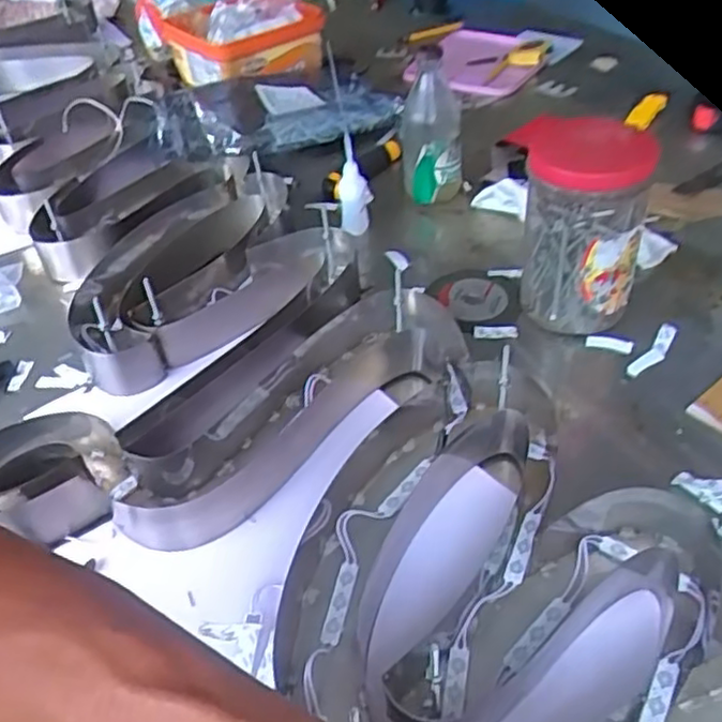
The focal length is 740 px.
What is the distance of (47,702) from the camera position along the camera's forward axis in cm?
26.7

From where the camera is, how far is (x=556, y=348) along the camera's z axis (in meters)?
0.67

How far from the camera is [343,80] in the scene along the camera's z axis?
1059mm

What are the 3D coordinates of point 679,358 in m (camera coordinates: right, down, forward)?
(0.282, -0.002, 0.651)

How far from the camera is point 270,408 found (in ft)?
2.10

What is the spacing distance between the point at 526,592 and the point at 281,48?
87.6 cm

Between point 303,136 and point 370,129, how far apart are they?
0.298 ft

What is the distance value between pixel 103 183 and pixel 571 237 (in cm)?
63.9

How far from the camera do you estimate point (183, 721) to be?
266 mm

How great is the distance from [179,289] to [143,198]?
0.21 meters

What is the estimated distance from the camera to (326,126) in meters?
0.99

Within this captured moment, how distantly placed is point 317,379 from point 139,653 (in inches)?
15.00

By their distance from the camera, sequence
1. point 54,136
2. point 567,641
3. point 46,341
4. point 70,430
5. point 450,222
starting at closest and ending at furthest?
1. point 567,641
2. point 70,430
3. point 46,341
4. point 450,222
5. point 54,136

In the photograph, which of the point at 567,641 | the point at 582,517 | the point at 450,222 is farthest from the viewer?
the point at 450,222

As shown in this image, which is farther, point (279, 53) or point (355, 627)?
point (279, 53)

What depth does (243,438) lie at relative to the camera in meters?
0.61

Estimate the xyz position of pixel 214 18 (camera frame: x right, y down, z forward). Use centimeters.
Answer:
(-22.1, -51.7, 111.1)

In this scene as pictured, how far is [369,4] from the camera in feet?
4.87

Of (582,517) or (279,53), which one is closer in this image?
(582,517)

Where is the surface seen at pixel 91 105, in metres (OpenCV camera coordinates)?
(-0.374, -0.354, 1.020)

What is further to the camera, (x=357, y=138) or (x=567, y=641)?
(x=357, y=138)

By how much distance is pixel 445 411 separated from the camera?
2.006 feet

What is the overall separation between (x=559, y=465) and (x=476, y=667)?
0.18m
